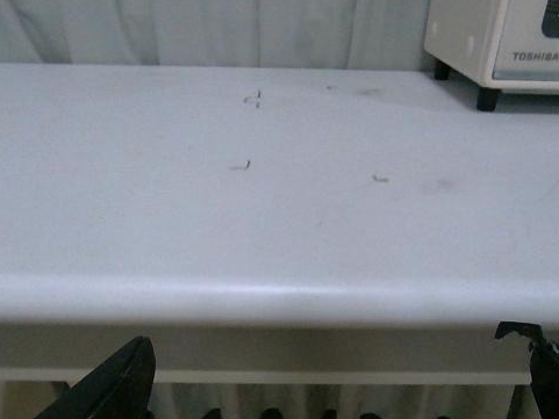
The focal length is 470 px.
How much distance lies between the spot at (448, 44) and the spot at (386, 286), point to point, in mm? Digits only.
393

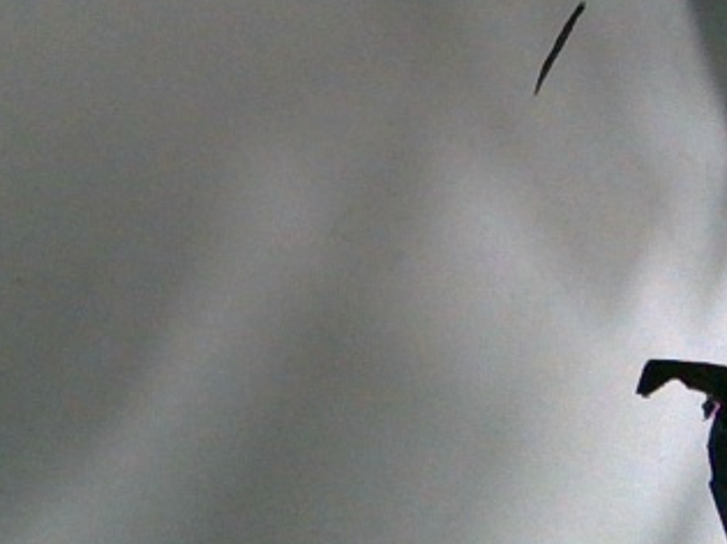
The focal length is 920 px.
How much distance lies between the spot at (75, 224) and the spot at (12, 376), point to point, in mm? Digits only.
19

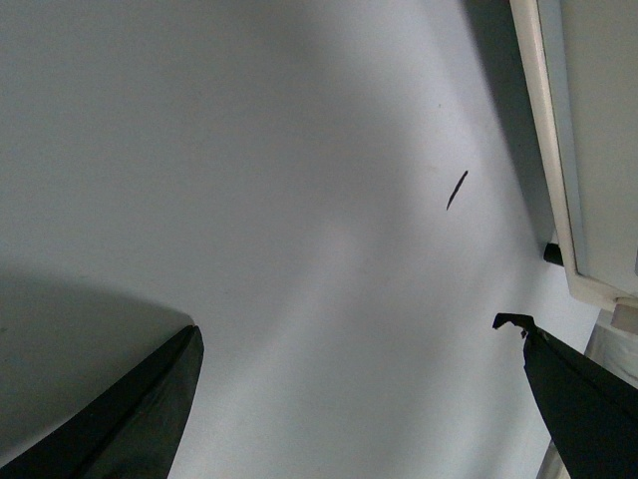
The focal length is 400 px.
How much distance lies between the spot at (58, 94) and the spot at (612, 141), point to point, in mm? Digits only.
179

